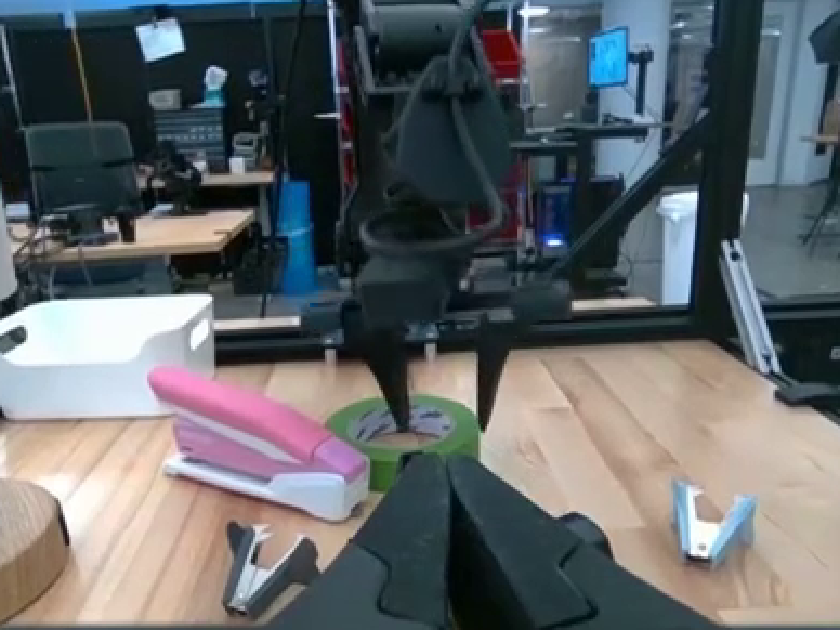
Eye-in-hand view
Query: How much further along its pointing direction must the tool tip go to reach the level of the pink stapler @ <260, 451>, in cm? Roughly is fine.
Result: About 33 cm
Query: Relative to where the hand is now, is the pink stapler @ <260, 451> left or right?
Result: Left
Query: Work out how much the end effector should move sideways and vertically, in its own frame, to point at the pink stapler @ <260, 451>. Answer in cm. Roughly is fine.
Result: Left by 9 cm and down by 16 cm
